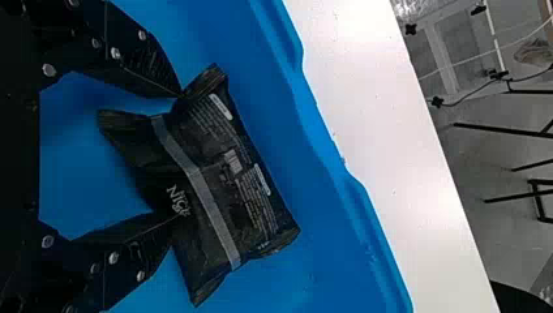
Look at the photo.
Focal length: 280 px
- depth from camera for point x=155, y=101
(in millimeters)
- The range from the camera to point x=155, y=101 is 190 mm.
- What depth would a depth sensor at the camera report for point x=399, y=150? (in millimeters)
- By my estimate, point x=399, y=150 is 298 mm from the camera.
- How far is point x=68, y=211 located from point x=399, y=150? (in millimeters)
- Measured point to point, point x=68, y=211 and point x=399, y=150 are 289 mm apart.
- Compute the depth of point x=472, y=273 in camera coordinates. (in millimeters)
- From the viewpoint of this photo, point x=472, y=273 is 358 mm away.
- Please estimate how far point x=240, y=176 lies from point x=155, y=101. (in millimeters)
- The vector from point x=240, y=176 to point x=155, y=101 has a length of 77 mm.
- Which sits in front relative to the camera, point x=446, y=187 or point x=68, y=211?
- Between point x=446, y=187 and point x=68, y=211, the one more in the foreground is point x=68, y=211.
